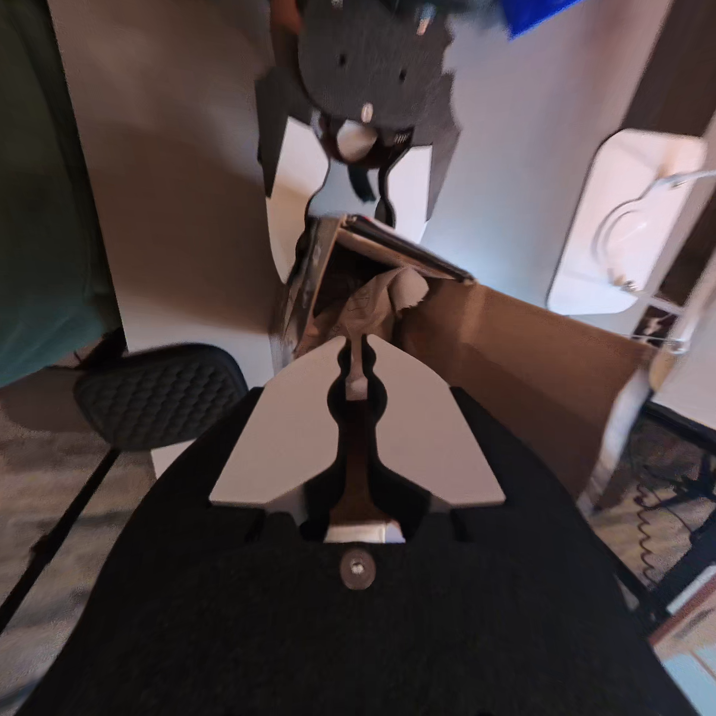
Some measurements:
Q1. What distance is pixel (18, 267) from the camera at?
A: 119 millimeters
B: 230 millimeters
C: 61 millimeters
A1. B

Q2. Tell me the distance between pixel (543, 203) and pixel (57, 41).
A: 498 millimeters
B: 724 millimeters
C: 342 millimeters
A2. A

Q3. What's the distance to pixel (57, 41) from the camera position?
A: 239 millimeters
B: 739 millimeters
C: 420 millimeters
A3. A

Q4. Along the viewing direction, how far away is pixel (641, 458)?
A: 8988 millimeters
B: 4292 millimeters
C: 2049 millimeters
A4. C

